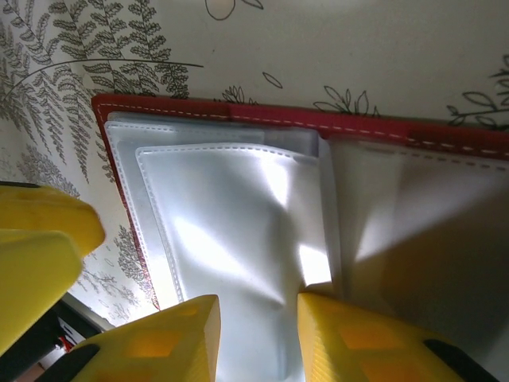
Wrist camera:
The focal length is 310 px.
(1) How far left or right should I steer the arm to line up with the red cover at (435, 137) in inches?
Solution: 1.3 in right, approximately.
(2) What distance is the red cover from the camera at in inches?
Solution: About 2.3 in.
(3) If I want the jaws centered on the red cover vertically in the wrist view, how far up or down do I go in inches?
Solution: Target offset 2.2 in up.
